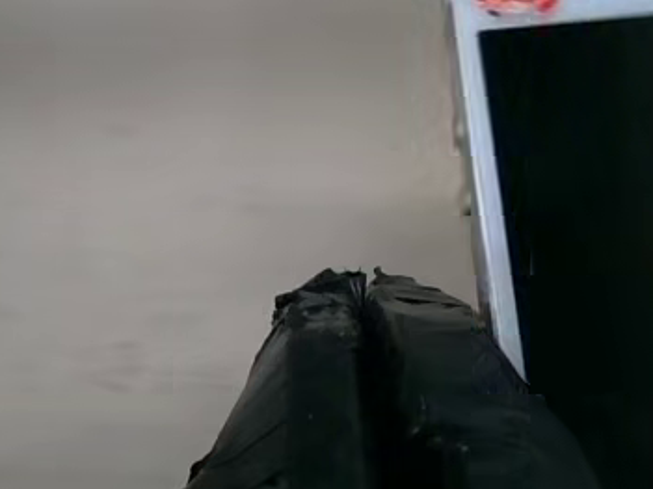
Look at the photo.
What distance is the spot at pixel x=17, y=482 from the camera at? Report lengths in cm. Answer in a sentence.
The camera is 10.6 centimetres from the spot at pixel x=17, y=482.

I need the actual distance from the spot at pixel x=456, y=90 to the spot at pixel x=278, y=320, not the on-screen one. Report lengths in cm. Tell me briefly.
roughly 4.9 centimetres

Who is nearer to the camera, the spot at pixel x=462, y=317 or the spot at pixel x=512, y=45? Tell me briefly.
Looks like the spot at pixel x=462, y=317.

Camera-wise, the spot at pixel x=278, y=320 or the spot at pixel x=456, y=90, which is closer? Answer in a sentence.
It's the spot at pixel x=278, y=320.

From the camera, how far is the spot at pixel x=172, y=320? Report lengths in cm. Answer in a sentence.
The spot at pixel x=172, y=320 sits about 11.3 centimetres away.

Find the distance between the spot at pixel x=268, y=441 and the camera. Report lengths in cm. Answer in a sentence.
I'd say 6.2 centimetres.

